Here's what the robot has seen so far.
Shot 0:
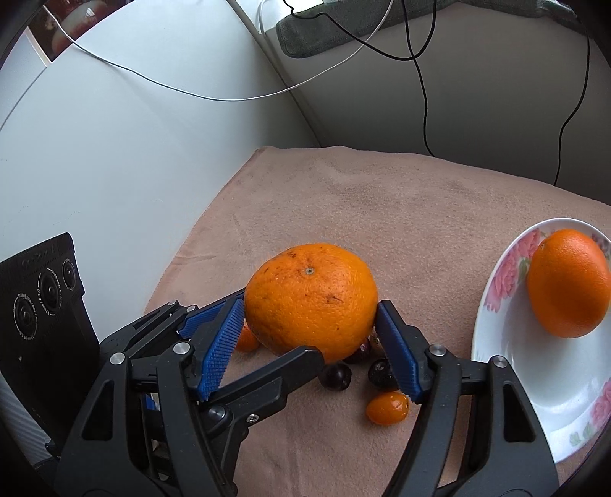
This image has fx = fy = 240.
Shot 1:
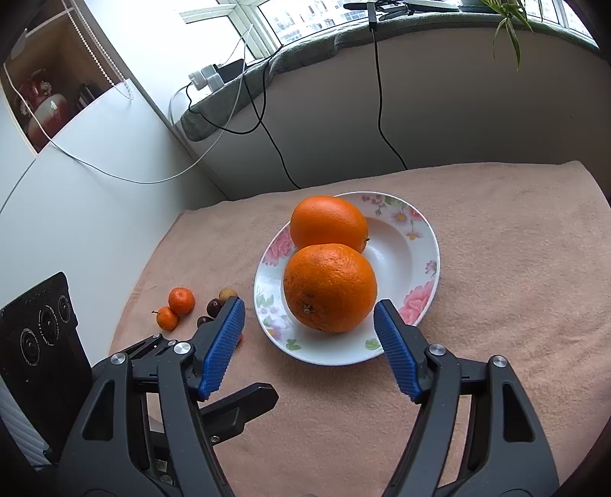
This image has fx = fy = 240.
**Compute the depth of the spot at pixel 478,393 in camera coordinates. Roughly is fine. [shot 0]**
Estimated at 6 cm.

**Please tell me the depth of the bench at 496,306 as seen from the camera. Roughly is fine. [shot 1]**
It's 14 cm away.

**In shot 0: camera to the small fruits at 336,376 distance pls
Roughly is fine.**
Depth: 14 cm.

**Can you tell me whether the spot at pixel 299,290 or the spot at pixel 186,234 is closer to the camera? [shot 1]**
The closer one is the spot at pixel 299,290.

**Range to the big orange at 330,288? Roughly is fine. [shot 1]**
Roughly 15 cm.

